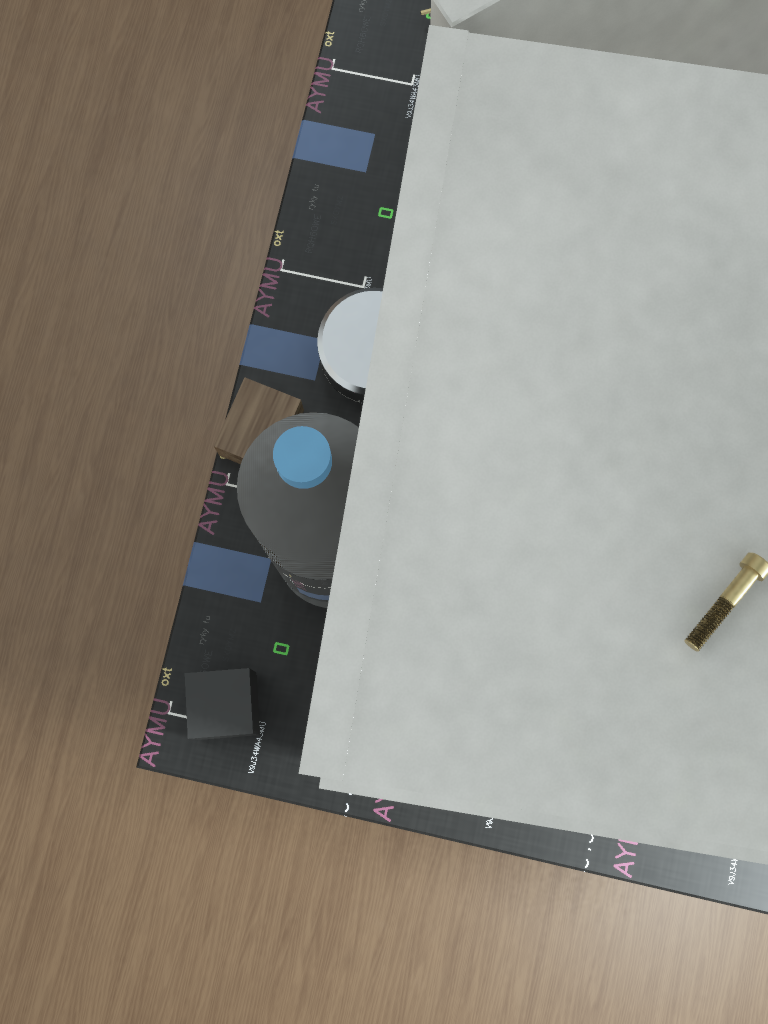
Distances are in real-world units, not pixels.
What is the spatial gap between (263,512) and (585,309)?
1.056ft

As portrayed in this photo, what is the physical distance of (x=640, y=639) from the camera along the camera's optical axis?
0.422 meters

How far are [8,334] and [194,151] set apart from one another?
1.190 ft

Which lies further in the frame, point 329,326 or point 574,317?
point 329,326

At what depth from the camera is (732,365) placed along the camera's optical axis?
43.9 cm

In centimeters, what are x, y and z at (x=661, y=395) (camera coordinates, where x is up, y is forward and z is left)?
(3.9, 43.7, -9.4)

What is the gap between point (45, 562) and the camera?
1703 millimetres

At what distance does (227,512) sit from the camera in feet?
3.237

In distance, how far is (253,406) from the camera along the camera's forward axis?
0.971 metres

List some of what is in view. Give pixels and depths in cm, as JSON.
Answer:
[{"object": "bolt", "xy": [728, 599], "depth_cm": 41.6}]

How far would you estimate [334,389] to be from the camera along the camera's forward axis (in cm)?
100.4

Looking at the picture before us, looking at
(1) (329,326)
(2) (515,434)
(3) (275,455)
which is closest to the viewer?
(2) (515,434)

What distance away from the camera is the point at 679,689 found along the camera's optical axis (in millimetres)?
419

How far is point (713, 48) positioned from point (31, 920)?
137.1 cm

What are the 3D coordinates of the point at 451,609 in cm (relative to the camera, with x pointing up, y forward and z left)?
(-3.2, 42.5, -2.2)

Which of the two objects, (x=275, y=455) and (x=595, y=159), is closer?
(x=595, y=159)

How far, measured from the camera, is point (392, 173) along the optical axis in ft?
3.402

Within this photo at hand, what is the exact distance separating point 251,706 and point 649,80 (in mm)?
570
